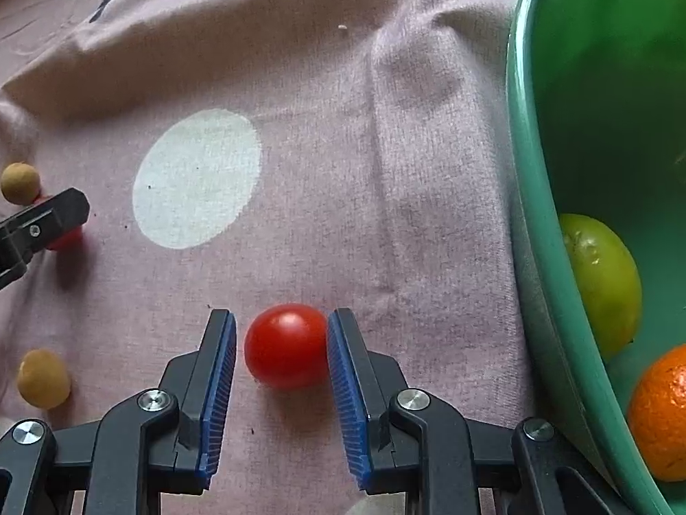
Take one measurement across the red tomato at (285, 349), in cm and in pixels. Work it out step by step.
Actual size ≈ 2.6 cm
Edge pixels: (285, 304), (286, 389)
Size in pixels = √((286 - 285)² + (389 - 304)²) = 85 px
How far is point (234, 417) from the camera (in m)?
0.140
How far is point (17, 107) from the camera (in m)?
0.239
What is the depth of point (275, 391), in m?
0.138
